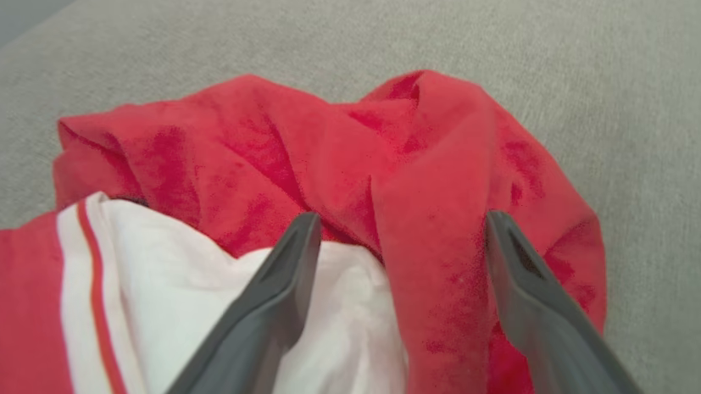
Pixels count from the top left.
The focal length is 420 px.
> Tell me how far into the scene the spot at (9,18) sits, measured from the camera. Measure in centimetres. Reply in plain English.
The spot at (9,18) lies at roughly 43.2 centimetres from the camera.
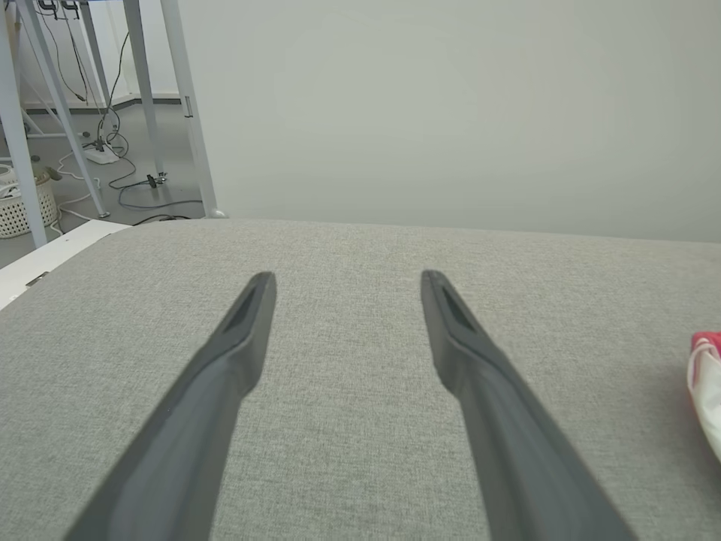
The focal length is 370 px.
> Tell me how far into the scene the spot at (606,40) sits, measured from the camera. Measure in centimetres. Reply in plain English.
The spot at (606,40) lies at roughly 48.4 centimetres from the camera.
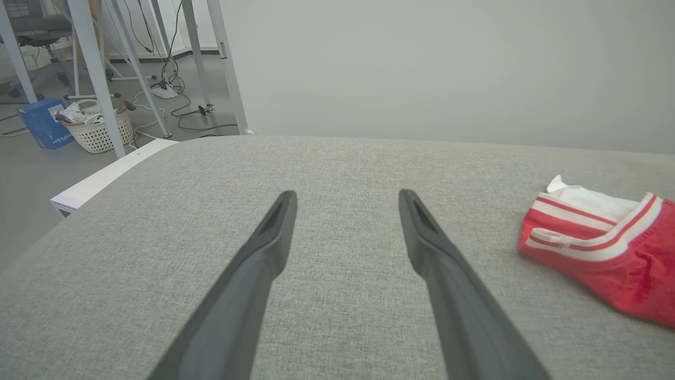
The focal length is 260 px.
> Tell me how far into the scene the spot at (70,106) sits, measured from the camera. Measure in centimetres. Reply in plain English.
The spot at (70,106) lies at roughly 110.5 centimetres from the camera.
